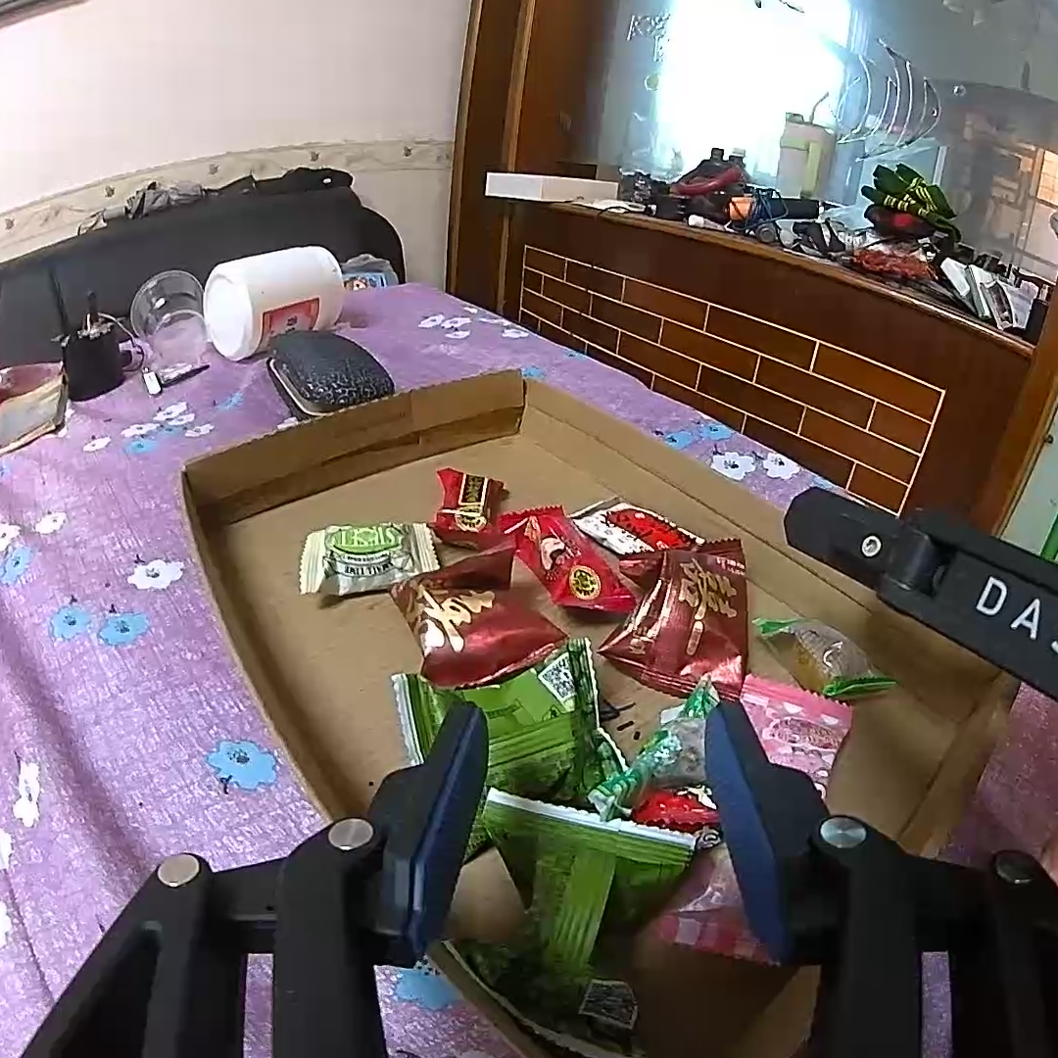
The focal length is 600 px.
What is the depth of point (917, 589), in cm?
9.6
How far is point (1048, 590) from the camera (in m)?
0.074
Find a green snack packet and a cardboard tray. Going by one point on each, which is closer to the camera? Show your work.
Green snack packet: at (348, 556), depth ≈ 21.6 cm
Cardboard tray: at (718, 1021), depth ≈ 11.7 cm
Compare the depths: 11.7 < 21.6
Closer to the camera: cardboard tray
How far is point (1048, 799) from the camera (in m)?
0.174
